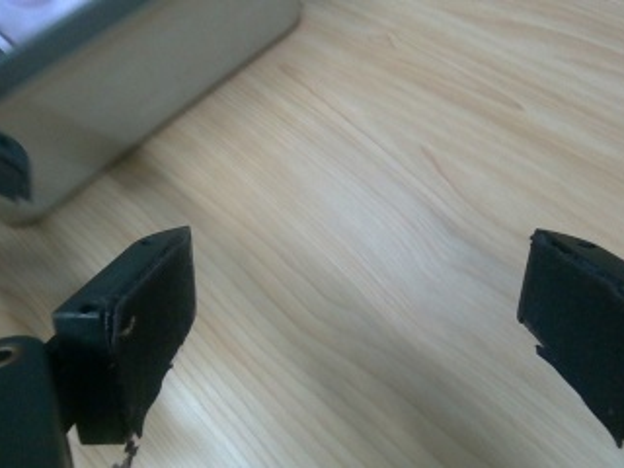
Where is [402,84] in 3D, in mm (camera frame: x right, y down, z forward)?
(56, -92, 259)

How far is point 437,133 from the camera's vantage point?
23.8 cm

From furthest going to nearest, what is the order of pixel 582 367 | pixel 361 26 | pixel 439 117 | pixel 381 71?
pixel 361 26
pixel 381 71
pixel 439 117
pixel 582 367

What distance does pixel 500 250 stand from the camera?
0.656ft

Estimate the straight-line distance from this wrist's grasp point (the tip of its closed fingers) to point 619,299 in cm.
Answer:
6.0

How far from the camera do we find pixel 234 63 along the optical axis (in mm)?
278

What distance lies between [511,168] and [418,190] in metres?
0.050

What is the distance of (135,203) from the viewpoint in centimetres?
24.5

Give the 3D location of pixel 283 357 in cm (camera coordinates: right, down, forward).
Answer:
(-1.3, 5.6, 19.1)

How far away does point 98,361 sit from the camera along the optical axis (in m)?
0.065

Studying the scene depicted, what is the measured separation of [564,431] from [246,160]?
200mm

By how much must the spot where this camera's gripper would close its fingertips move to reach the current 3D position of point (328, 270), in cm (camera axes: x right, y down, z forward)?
(-0.1, 0.9, 9.6)

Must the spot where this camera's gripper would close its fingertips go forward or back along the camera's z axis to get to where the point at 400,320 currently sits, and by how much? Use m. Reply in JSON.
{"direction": "forward", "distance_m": 0.079}

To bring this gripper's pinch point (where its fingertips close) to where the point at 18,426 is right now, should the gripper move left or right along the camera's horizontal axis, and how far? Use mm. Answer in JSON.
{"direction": "left", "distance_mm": 44}

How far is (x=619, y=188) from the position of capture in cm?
20.6

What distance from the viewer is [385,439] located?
0.170m

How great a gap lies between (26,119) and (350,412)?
7.99 inches

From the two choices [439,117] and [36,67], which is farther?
[439,117]

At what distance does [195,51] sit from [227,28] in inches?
0.97

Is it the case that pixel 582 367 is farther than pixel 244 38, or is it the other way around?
pixel 244 38

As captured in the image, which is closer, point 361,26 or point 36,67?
point 36,67

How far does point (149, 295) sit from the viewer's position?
75 mm

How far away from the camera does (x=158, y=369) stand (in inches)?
3.10

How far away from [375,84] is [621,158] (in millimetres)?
139

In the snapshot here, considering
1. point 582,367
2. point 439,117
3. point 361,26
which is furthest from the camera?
point 361,26

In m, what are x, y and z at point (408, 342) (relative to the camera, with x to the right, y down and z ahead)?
(0.043, 0.048, 0.186)

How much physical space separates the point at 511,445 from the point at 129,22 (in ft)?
0.840
